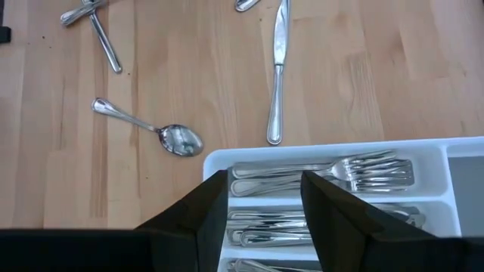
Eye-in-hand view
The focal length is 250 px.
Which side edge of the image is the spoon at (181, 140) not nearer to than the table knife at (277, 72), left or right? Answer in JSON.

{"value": "right"}

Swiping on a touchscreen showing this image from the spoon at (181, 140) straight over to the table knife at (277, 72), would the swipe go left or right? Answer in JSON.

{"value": "right"}

